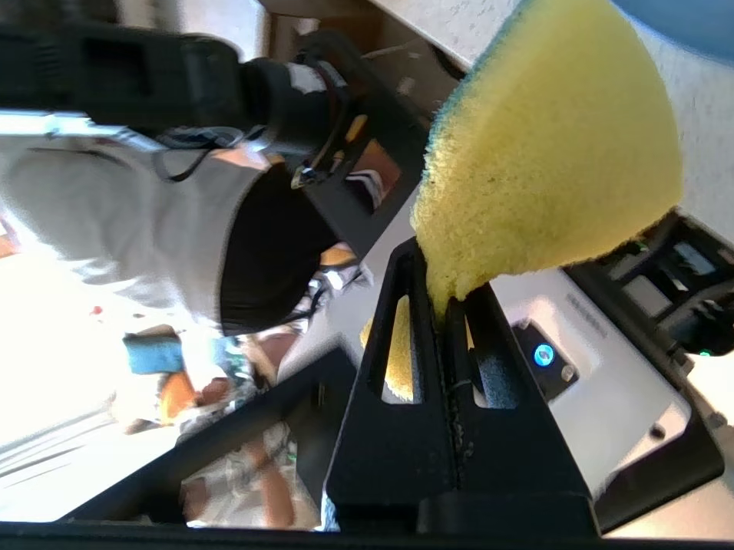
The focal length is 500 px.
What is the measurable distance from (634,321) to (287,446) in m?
0.333

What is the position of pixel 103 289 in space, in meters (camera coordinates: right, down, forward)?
(-0.564, 0.031, 1.082)

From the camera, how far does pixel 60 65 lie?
342mm

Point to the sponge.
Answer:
[552,153]

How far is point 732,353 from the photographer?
3.040 feet

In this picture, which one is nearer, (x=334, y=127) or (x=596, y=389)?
(x=596, y=389)

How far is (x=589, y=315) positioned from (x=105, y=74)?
394mm

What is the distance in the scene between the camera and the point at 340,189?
1.702ft

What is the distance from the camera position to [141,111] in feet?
1.220

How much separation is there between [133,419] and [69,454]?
19.72 inches

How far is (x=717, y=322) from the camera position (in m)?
0.970

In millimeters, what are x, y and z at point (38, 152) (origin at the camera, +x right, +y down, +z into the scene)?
(-684, -256, 1059)

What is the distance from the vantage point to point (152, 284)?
1035mm

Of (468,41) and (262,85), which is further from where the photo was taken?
(262,85)

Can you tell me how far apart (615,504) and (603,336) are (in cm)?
12.4

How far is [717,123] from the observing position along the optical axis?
24.5 centimetres

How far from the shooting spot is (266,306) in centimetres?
109.5

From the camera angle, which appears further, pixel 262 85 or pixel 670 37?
pixel 262 85
